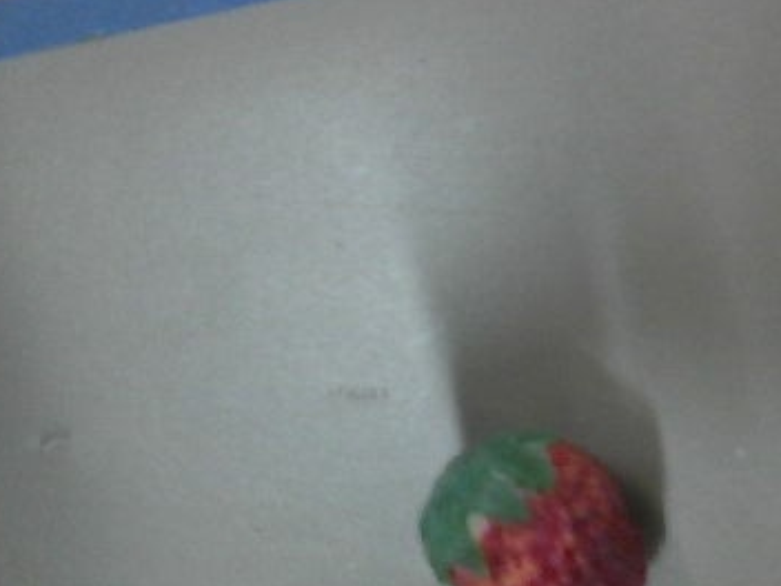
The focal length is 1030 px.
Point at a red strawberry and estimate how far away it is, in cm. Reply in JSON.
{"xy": [529, 531], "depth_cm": 16.2}
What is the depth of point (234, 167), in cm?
17.0
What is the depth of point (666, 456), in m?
0.17
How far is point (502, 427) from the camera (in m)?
0.17
